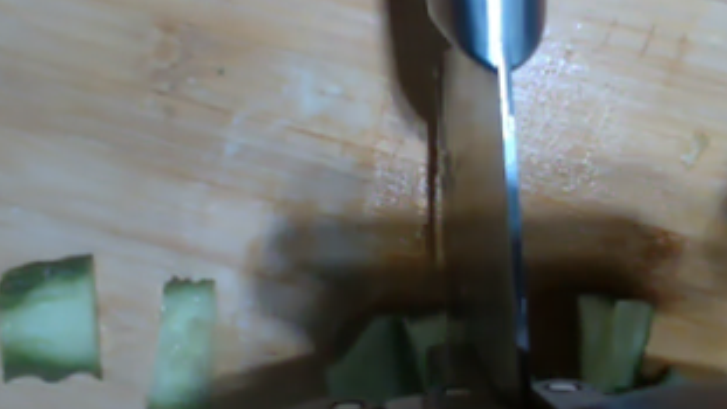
How far off is the spot at 19,99 from whoever took this picture? Give it in cm.
26.6 cm

Depth to the spot at 312,31, please. Give it in cm.
26.2 cm

How far do you reckon the spot at 19,99 is from the spot at 157,368? Give it in cm.
7.7 cm

Estimate the true distance between the spot at 379,141 and the spot at 424,61. Give it in cm.
2.3 cm

How far apart, point to point, are the spot at 323,223 and the spot at 312,31? Give it in cm.
4.8 cm

Depth reading at the spot at 424,61? Give it in cm.
26.2 cm

How far is the spot at 323,223 from where the picture was taken? Give it in cm.
26.6 cm

